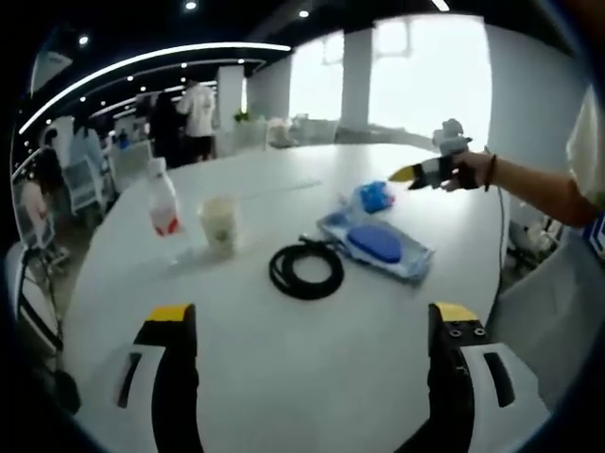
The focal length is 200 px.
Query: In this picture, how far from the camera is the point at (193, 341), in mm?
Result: 71 mm
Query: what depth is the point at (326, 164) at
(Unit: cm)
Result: 83.3 cm
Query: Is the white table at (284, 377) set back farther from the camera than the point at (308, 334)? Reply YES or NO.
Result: NO
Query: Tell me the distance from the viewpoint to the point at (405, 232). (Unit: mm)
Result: 392 mm
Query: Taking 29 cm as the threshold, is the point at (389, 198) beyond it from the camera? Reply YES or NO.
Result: YES
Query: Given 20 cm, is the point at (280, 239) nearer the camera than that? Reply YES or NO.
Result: NO
